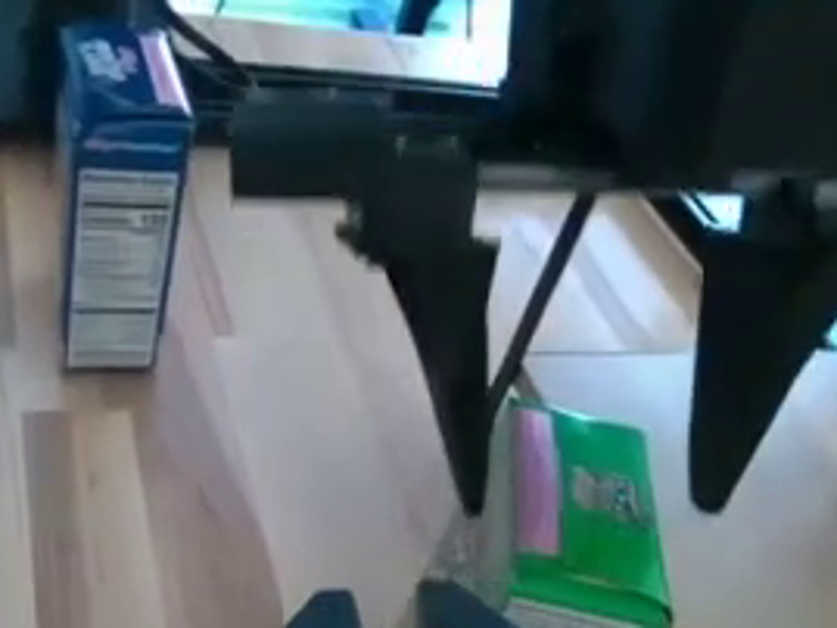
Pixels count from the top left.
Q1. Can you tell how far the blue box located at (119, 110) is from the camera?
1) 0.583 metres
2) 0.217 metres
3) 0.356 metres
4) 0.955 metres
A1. 3

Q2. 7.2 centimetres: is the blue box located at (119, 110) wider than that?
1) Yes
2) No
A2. 2

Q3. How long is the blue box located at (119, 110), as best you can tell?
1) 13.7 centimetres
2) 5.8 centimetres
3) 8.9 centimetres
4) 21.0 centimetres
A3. 1

